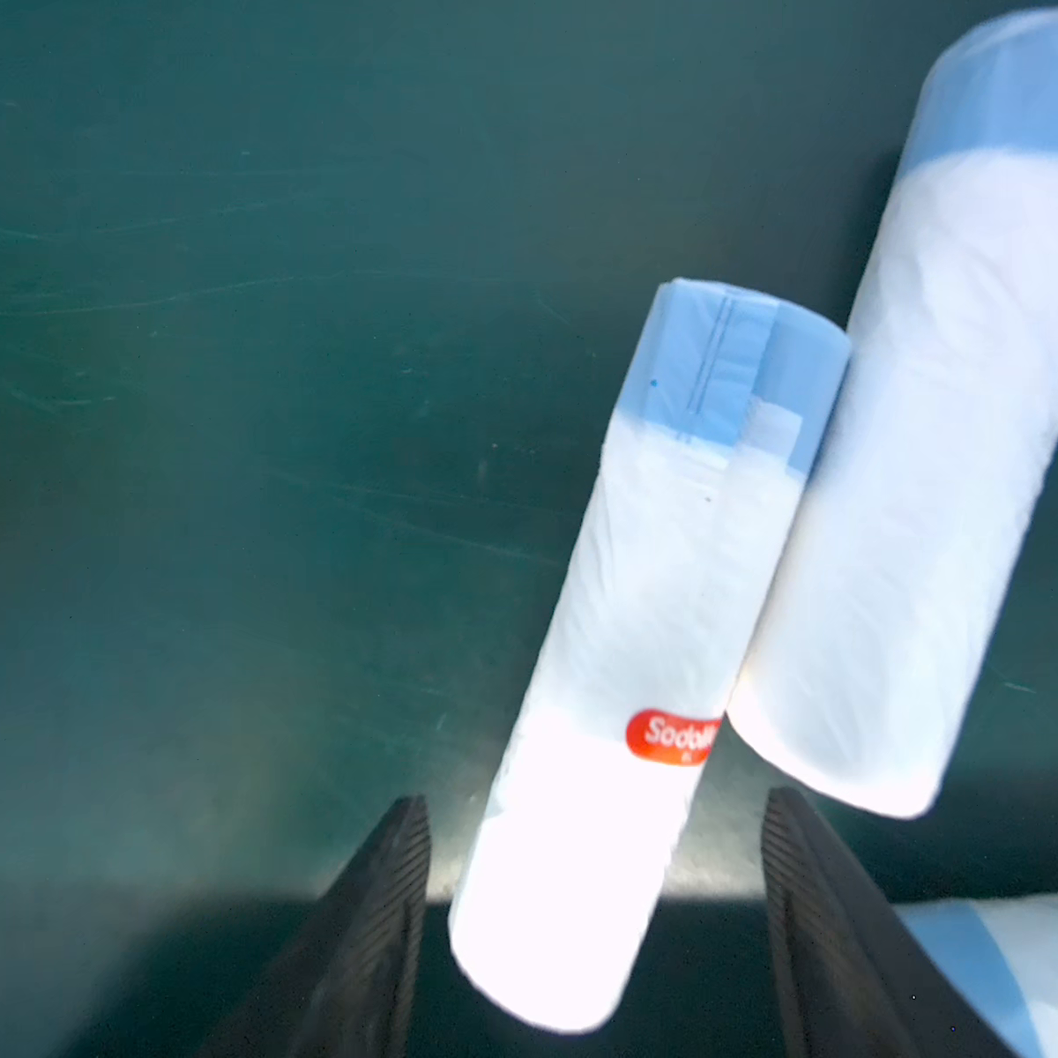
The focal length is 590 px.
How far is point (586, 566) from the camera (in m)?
0.123
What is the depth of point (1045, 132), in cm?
10.8
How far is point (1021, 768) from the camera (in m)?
0.148
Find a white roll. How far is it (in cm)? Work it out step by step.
Pixel: (639, 596)
Opposite edges: (508, 1011), (764, 295)
Apparent span = sqrt((764 - 508)**2 + (1011 - 295)**2) = 760 px
Real span ~ 14.2 cm
Depth = focal length * real span / apparent span = 590 * 14.2 / 760 = 11.0 cm
